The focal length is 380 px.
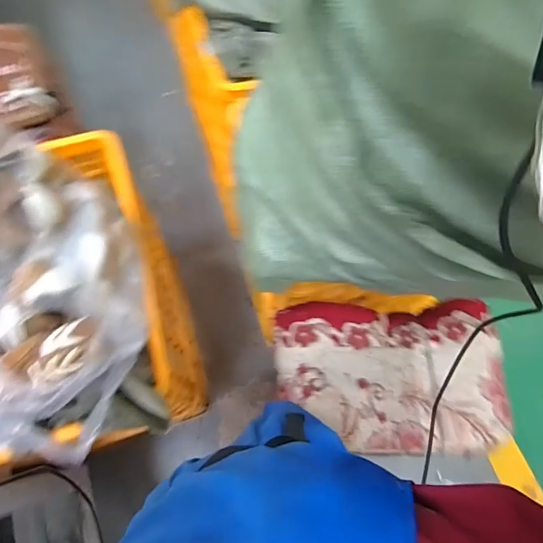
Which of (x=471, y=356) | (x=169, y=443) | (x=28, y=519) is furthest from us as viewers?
(x=169, y=443)

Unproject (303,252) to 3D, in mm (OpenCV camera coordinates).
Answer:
(50, -30, 592)

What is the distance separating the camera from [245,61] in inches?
34.03

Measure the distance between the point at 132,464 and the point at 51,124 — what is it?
100.0cm

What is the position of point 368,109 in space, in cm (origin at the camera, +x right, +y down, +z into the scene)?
(9.8, -16.3, 38.8)

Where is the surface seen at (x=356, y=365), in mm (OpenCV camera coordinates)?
(162, 179, 729)

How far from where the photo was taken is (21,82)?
95.7 cm

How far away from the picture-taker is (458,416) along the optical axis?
721mm

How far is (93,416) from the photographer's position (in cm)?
53.6

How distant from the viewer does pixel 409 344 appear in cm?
74.3

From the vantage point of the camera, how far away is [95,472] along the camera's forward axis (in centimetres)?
109.9

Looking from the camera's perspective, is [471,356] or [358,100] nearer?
[358,100]

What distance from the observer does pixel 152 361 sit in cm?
66.6

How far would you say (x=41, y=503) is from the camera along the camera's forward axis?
1058 millimetres

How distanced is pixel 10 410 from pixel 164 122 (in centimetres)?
225.6

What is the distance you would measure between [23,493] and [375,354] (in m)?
1.005

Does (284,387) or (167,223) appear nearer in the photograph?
(284,387)

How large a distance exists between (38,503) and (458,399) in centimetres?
111.3

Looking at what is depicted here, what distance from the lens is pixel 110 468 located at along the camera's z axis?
112.1 centimetres

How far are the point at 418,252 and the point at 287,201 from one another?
7.84 inches

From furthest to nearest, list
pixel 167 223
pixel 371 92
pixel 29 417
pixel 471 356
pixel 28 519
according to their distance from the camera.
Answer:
pixel 167 223, pixel 28 519, pixel 471 356, pixel 29 417, pixel 371 92

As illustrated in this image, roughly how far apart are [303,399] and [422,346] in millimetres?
249

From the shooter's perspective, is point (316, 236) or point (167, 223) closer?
point (316, 236)
